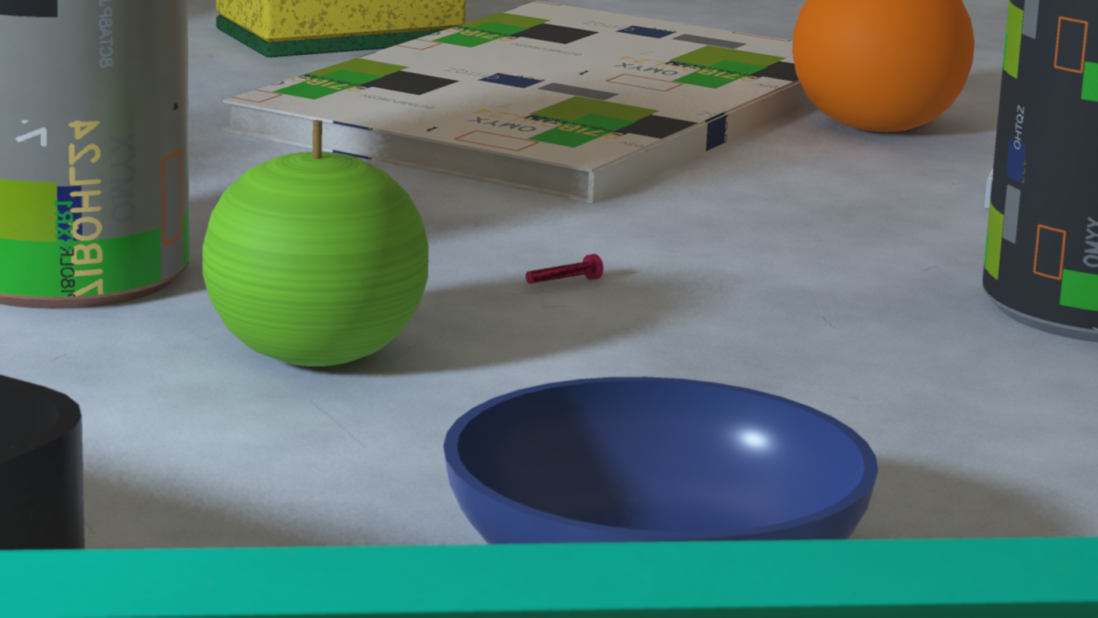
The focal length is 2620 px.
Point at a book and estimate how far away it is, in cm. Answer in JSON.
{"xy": [537, 99], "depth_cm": 95.3}
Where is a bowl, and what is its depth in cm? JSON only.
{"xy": [656, 465], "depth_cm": 62.0}
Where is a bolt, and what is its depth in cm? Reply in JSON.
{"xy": [568, 270], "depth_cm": 78.2}
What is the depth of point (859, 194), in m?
0.891
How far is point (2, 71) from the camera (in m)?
0.720
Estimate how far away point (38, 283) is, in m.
0.738
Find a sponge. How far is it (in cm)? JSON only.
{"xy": [333, 23], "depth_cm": 105.7}
